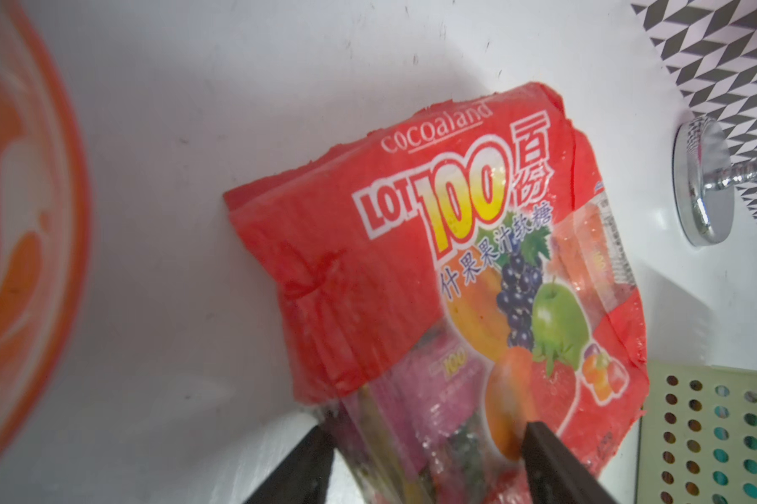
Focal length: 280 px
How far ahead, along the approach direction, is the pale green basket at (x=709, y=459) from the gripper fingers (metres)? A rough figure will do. 0.07m
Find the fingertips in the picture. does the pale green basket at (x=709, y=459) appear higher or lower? lower
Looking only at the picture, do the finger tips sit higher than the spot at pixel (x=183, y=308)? no
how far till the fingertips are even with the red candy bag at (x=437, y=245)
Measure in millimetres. 20mm
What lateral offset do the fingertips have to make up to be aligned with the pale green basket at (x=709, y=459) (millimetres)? right: 227mm
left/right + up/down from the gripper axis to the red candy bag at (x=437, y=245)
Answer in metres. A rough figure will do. right: 0.01m; up: 0.05m
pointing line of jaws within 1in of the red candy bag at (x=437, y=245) no
